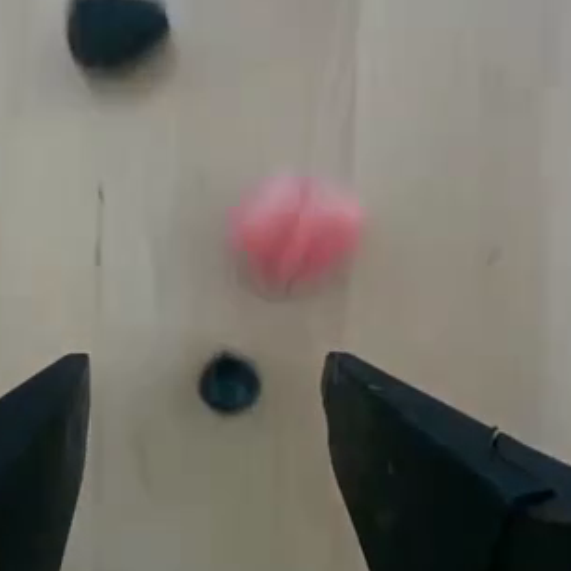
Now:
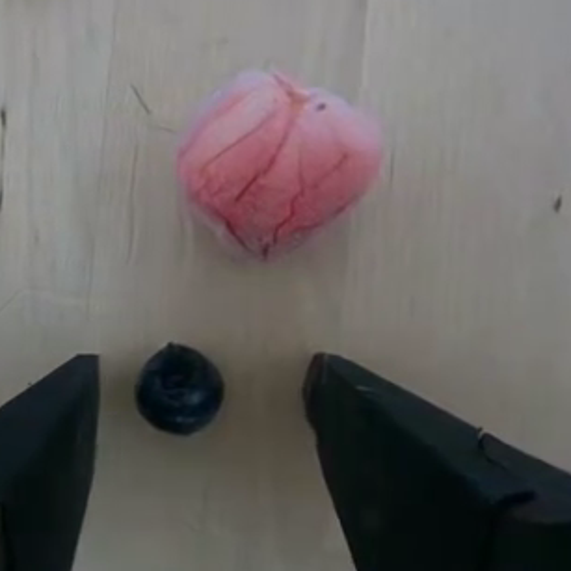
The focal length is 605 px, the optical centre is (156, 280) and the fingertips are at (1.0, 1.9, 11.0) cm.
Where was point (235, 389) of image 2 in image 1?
[270, 383]
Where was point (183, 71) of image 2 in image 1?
[227, 162]
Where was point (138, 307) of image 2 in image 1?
[200, 326]
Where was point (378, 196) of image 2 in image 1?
[367, 250]
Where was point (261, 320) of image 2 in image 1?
[287, 336]
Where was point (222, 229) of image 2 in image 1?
[259, 271]
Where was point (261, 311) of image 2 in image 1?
[287, 328]
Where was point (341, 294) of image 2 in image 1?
[343, 317]
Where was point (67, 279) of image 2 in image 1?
[150, 307]
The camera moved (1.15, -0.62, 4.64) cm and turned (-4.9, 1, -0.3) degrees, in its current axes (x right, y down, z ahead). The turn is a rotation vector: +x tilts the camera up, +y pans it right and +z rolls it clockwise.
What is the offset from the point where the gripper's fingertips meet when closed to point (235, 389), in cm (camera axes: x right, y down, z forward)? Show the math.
Same point in image 1: (270, 383)
Lens distortion: small
Without the rotation = (270, 383) rotated by (4.9, -1, 0.3) degrees = (258, 331)
Parallax in y = 331 - 389 = -58 px
Pixels from centre = 331 - 280 = 51 px
Depth = (focal length * move down - pixels from centre * move ahead) / parallax = (605 * (-0.62) - 51 * 4.64) / (-58) = (-375.1 - 236.64) / (-58) = -611.74 / (-58) = 10.5 cm
Right of the camera = (x - centre x) * depth / focal length = (235 - 156) * 10.5 / 605 = 1.4 cm
Down from the camera = (y - centre y) * depth / focal length = (389 - 280) * 10.5 / 605 = 1.9 cm
Offset = (right, down, depth) - fingertips = (1.4, 1.9, 10.5) - (1.0, 1.9, 11.0) = (0.4, 0.0, -0.5) cm
Would the fingertips close on that exact spot? yes
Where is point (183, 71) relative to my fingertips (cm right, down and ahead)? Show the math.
Same point in image 1: (227, 162)
Lens distortion: small
Without the rotation = (227, 162) rotated by (4.9, -1, 0.3) degrees = (218, 108)
Parallax in y = 108 - 71 = 37 px
Pixels from centre = 108 - 280 = -172 px
Depth = (focal length * move down - pixels from centre * move ahead) / parallax = (605 * (-0.62) - (-172) * 4.64) / 37 = (-375.1 - (-798.08)) / 37 = 422.98 / 37 = 11.4 cm
Right of the camera = (x - centre x) * depth / focal length = (183 - 156) * 11.4 / 605 = 0.5 cm
Down from the camera = (y - centre y) * depth / focal length = (71 - 280) * 11.4 / 605 = -3.9 cm
Offset = (right, down, depth) - fingertips = (0.5, -3.9, 11.4) - (1.0, 1.9, 11.0) = (-0.5, -5.8, 0.4) cm
Would the fingertips close on that exact spot? no
